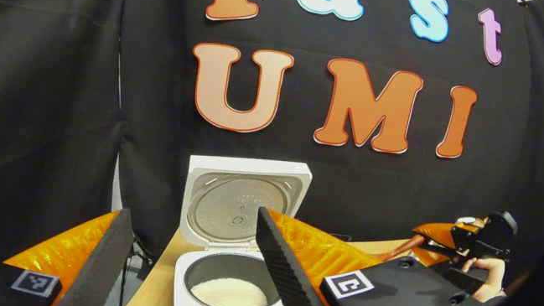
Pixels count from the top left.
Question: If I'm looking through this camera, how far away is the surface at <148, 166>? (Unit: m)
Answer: 0.973 m.

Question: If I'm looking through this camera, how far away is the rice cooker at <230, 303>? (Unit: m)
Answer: 0.520 m.

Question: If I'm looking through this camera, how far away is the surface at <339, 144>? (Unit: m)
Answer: 0.893 m.

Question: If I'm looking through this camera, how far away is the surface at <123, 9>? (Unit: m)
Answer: 0.735 m.

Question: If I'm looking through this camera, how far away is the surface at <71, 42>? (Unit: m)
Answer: 0.512 m.

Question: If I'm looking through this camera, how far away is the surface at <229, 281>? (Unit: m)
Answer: 0.590 m.

